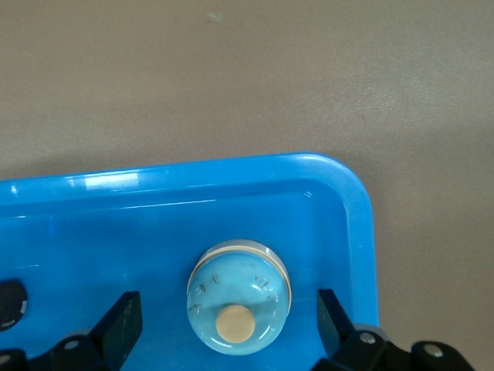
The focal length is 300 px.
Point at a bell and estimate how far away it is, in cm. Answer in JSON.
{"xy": [240, 297], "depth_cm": 15.7}
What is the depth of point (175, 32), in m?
0.187
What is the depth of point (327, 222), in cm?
18.2
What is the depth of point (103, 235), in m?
0.196
